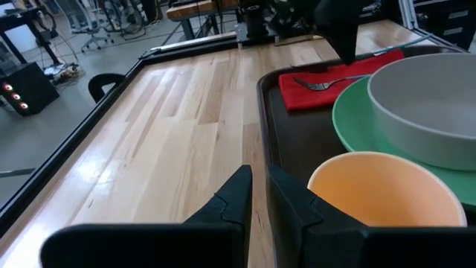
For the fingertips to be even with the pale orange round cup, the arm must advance 7 cm.
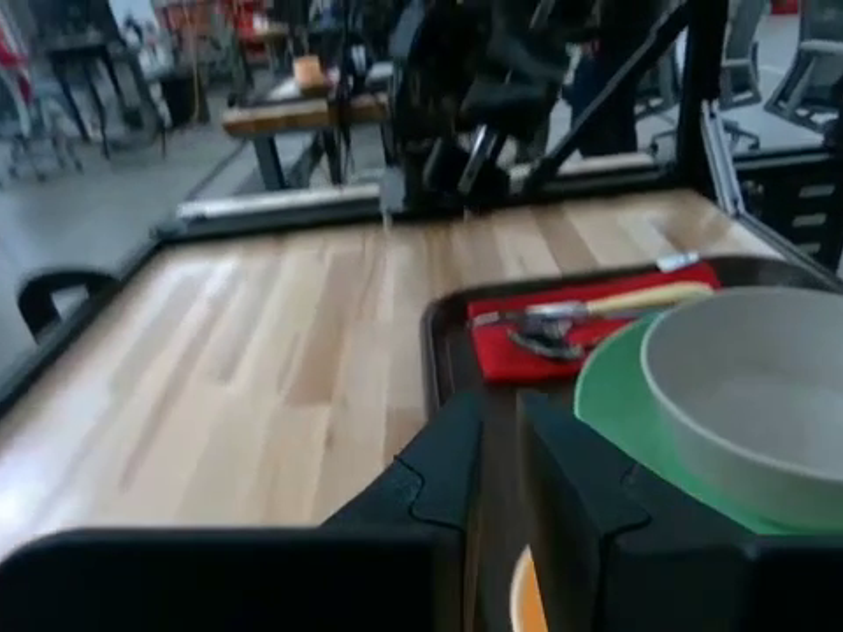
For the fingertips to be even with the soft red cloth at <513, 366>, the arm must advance 31 cm.
